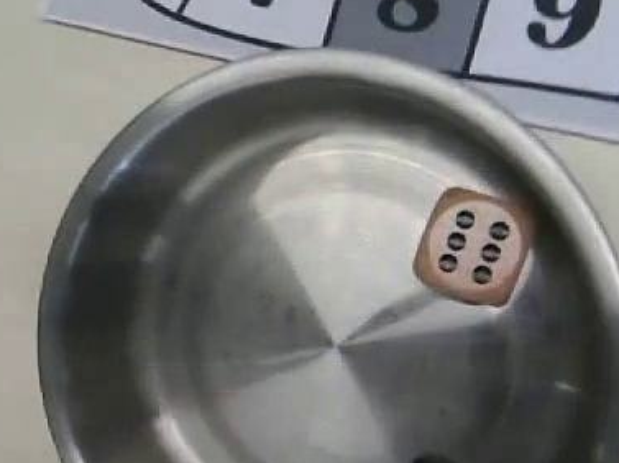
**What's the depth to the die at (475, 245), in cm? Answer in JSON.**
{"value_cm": 22.8}

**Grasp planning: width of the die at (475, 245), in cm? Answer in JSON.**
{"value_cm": 2.9}

